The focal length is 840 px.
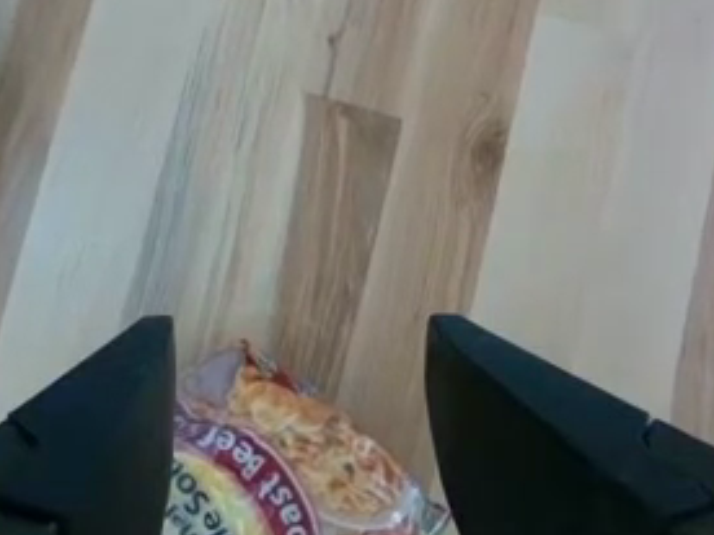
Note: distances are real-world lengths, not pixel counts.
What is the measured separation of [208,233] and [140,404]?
0.25 metres

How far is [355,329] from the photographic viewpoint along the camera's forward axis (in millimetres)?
335

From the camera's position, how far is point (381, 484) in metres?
0.30

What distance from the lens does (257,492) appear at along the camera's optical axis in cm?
28.3

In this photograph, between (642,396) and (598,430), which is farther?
(642,396)

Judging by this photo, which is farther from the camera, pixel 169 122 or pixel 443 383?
pixel 169 122

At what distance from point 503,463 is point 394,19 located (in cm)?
28.3

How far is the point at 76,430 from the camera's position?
0.233 feet

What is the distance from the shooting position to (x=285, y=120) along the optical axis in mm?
332

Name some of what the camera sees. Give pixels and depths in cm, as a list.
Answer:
- red-orange Maruchan packet (298,515): 28.5 cm

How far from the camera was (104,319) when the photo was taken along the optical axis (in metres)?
0.31

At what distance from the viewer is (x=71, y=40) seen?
0.31m

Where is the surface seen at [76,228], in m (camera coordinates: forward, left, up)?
(0.312, 0.109, 0.015)

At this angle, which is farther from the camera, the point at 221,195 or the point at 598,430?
the point at 221,195

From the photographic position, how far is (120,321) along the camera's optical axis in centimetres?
31.5

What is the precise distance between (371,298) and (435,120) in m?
0.08

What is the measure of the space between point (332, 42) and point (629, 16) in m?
0.13

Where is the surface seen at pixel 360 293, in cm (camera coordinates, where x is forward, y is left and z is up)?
(33.6, 0.0, -1.0)
